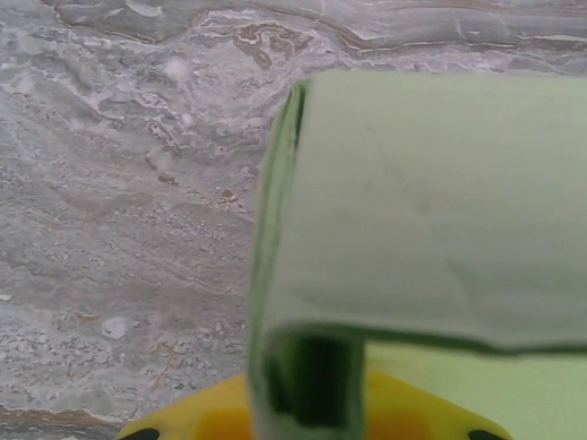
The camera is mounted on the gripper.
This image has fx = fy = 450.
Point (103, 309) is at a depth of 7.9 in.
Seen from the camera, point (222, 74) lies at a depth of 11.4 in.
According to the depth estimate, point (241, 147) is 10.1 in from the camera.
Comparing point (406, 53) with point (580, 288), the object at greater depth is point (406, 53).
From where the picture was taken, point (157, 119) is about 10.4 in away.
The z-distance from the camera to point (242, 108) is 10.8 in.
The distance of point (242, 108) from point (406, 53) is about 5.1 in.
